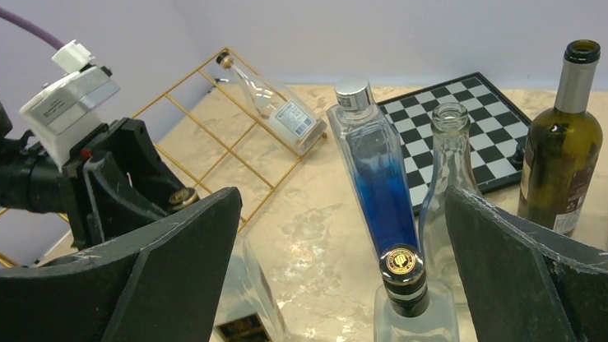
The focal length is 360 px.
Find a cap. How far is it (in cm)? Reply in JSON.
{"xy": [352, 87], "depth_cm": 33.6}
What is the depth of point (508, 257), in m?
0.089
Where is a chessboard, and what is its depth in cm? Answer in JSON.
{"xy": [499, 120], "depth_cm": 67.3}
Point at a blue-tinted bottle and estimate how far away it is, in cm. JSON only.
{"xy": [366, 136], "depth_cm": 34.8}
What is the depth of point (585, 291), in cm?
6.0
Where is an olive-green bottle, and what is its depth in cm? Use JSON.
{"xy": [565, 132], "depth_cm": 37.3}
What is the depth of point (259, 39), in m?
0.973
